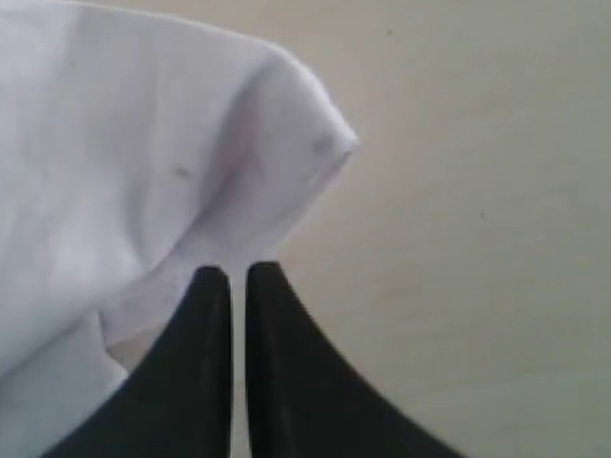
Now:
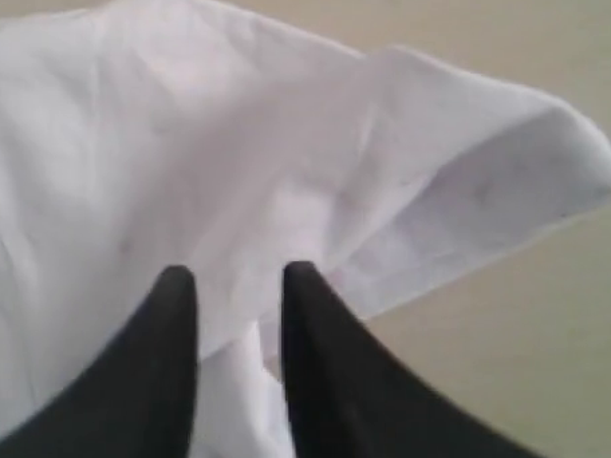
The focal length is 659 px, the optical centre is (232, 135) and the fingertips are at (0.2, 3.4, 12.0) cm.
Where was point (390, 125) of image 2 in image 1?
[154, 94]
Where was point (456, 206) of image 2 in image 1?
[245, 187]
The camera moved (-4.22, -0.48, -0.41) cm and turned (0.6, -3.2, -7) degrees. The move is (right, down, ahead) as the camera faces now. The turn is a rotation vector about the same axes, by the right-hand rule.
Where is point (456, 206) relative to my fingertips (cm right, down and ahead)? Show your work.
In image 1: (245, 187)
Lens distortion: small
With the camera's turn undone = (245, 187) rotated by (-0.6, 3.2, 7) degrees = (275, 198)
Disparity in x = 275 - 456 = -181 px
Pixels from centre = 275 - 232 = 43 px
Depth = (focal length × move right - pixels from centre × move ahead) / disparity = (659 × (-4.22) - 43 × (-0.41)) / (-181) = (-2780.98 - (-17.63)) / (-181) = -2763.35 / (-181) = 15.3 cm
Right of the camera = (x - centre x) × depth / focal length = (456 - 232) × 15.3 / 659 = 5.2 cm
Down from the camera = (y - centre y) × depth / focal length = (206 - 135) × 15.3 / 659 = 1.6 cm
Offset = (right, down, depth) - fingertips = (5.2, 1.6, 15.3) - (0.2, 3.4, 12.0) = (5.0, -1.8, 3.3) cm
Is that point where the fingertips would close? no
